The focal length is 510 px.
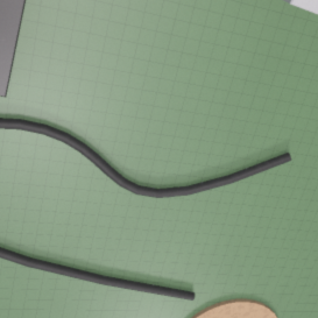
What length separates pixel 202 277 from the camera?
420mm

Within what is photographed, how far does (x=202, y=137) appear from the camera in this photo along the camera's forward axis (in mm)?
358

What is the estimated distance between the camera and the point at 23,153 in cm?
33.8

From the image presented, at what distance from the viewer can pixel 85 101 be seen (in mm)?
329

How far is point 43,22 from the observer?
30.2 cm

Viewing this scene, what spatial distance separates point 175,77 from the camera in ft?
1.091

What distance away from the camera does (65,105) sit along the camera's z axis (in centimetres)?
32.8
